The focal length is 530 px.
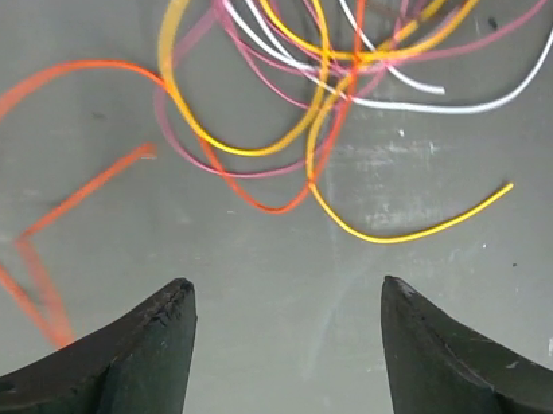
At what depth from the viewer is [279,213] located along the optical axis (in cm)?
23.4

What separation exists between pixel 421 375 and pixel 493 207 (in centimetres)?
17.2

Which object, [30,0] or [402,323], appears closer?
[402,323]

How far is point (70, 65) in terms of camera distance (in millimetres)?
203

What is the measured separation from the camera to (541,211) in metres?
0.255

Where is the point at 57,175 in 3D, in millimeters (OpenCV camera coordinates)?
(-89, -13, 214)

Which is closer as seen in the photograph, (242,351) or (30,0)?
(30,0)

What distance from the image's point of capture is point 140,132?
0.703ft

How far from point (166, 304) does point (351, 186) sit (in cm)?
13.4

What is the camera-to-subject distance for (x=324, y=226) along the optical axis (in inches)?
9.42

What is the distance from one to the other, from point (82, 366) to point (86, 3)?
0.517ft

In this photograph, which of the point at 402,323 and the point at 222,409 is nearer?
the point at 402,323

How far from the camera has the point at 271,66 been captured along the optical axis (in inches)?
8.43

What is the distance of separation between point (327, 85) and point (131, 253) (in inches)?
4.35

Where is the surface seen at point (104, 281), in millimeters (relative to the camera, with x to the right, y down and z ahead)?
(-75, 33, 230)

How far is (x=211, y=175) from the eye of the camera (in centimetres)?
22.4

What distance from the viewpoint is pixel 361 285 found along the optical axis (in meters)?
0.251

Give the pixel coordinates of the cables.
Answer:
(357, 47)
